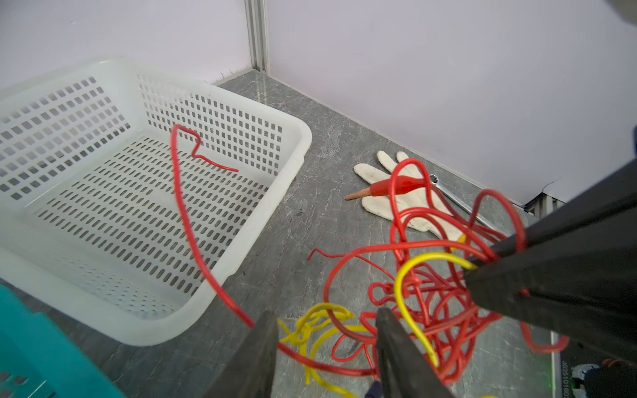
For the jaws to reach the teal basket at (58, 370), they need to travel 15.2 cm to the left, 5.5 cm down and 1.4 cm forward.
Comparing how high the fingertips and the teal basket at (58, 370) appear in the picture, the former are higher.
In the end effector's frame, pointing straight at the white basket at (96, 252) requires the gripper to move down.
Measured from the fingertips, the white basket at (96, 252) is 31.7 cm away.
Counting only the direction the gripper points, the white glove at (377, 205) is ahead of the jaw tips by 25.3 cm.
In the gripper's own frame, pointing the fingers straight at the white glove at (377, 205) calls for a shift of 9.1 cm to the right and 8.6 cm down.
